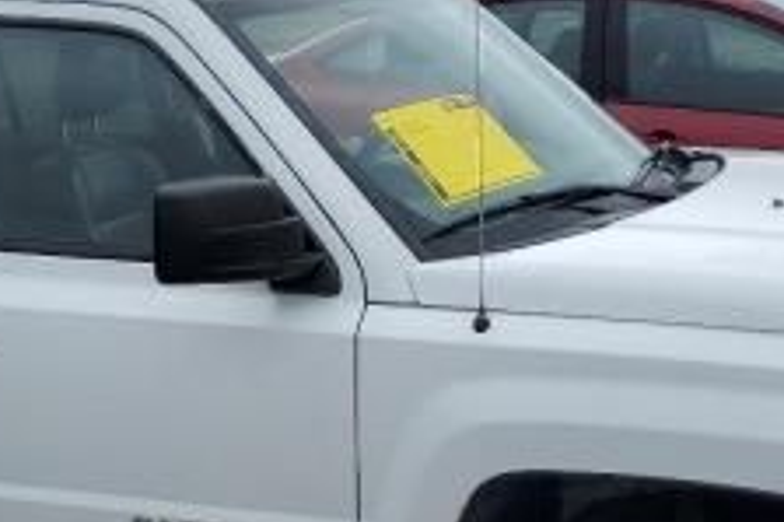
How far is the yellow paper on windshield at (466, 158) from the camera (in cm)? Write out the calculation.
Edges: (371, 119), (542, 173)
True size ~ 38.3 cm
Size in the image = sqrt((542 - 371)**2 + (173 - 119)**2) = 179 px
Focal length ~ 1910 px
Distance from the camera = focal length * true size / size in the image = 1910 * 38.3 / 179 = 408.7 cm
